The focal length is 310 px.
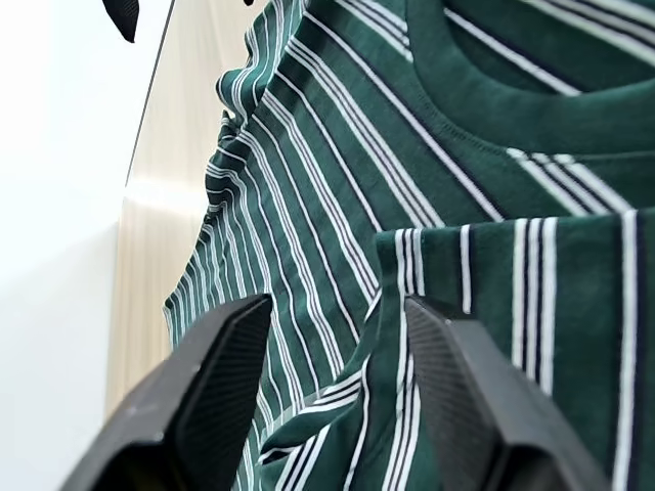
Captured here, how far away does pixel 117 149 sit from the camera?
0.758 m

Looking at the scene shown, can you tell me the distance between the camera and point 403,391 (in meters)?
0.109

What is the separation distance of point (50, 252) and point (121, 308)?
0.228 m

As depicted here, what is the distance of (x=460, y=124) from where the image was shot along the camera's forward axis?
0.351 feet

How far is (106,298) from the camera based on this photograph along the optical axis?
69.9 cm

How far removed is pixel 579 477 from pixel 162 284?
441 millimetres

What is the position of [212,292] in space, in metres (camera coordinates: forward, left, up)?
(0.278, 0.108, -0.022)

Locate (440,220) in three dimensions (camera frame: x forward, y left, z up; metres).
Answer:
(0.108, -0.038, 0.017)

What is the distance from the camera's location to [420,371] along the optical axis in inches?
3.38

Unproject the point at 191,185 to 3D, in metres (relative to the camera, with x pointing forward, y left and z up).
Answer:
(0.358, 0.162, 0.095)

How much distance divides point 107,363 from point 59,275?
21.5 centimetres

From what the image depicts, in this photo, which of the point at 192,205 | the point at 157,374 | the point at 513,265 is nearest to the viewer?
the point at 157,374

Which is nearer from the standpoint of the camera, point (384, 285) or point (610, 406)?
point (610, 406)

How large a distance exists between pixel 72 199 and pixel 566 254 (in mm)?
956

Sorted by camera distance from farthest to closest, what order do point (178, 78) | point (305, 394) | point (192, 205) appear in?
1. point (178, 78)
2. point (192, 205)
3. point (305, 394)

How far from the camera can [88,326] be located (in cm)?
65.3

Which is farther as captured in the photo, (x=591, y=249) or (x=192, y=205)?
(x=192, y=205)

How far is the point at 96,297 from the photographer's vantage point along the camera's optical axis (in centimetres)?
68.6

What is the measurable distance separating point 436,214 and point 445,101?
0.041 meters

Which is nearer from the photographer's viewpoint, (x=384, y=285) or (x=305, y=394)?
(x=384, y=285)

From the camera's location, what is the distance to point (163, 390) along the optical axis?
0.057 meters

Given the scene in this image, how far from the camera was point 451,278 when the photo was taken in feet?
0.323

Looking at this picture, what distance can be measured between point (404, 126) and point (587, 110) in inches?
2.43
